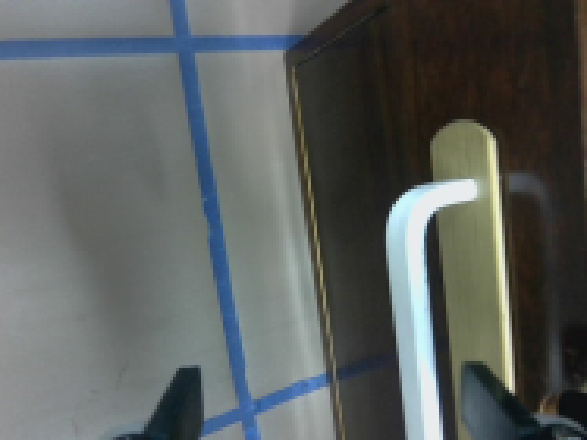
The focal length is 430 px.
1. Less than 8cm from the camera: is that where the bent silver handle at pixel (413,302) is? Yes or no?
no
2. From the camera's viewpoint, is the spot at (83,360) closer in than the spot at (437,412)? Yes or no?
no
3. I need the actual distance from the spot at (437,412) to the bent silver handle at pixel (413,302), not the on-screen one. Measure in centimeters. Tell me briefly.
~4.6cm
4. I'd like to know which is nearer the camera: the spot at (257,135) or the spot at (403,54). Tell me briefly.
The spot at (403,54) sits closer.
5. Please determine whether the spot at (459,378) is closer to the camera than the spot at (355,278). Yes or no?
yes
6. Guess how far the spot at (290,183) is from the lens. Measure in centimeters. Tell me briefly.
Maybe 30.1cm.
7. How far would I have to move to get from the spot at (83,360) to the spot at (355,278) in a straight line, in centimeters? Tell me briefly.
About 17.2cm.
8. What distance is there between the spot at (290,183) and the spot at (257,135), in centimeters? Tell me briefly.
Straight line: 4.1cm.
